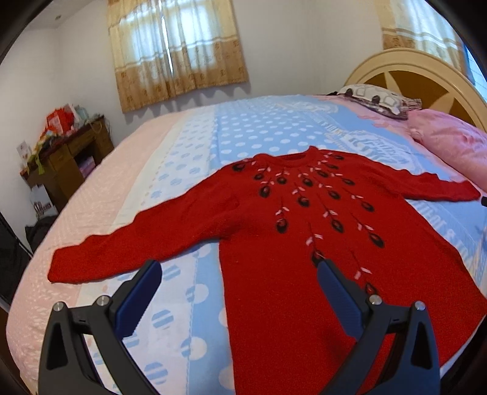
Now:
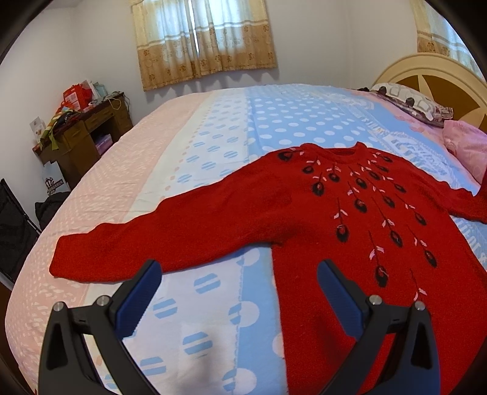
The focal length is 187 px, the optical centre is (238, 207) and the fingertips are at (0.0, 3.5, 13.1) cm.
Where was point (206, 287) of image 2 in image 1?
[170, 275]
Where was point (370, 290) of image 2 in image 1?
[306, 271]
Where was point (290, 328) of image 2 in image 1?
[232, 303]
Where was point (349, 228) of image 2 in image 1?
[289, 221]
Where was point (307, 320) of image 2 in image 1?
[246, 296]
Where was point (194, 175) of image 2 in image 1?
[164, 191]
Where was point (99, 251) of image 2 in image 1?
[88, 258]
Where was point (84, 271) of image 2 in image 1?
[76, 275]
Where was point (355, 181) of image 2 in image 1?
[302, 181]
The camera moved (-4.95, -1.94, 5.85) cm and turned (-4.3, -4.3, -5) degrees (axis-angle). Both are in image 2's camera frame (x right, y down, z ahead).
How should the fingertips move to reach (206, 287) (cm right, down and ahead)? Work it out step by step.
Same point in image 1: (170, 275)
Lens distortion: small
Corrected for the turn = (170, 275) rotated by (4.3, 4.3, 5) degrees = (182, 253)
Disparity in y = 253 - 287 = -34 px
Pixels from centre = 253 - 207 = 46 px
Depth = (focal length * move down - pixels from centre * move ahead) / disparity = (187 * (-1.94) - 46 * 5.85) / (-34) = (-362.78 - 269.1) / (-34) = -631.88 / (-34) = 18.6 cm
Right of the camera: about -3.4 cm
Down from the camera: about 8.7 cm
From the fingertips = (right, down, depth) - fingertips = (-3.4, 8.7, 18.6) - (0.0, 3.5, 13.1) = (-3.4, 5.2, 5.5) cm
Between the fingers? no
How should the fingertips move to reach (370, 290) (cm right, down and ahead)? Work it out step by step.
Same point in image 1: (306, 271)
Lens distortion: too large to triangulate
Depth by eye: about 14.7 cm
Right of the camera: about 14.2 cm
Down from the camera: about 8.9 cm
From the fingertips = (right, down, depth) - fingertips = (14.2, 8.9, 14.7) - (0.0, 3.5, 13.1) = (14.2, 5.4, 1.6) cm
Between the fingers? no
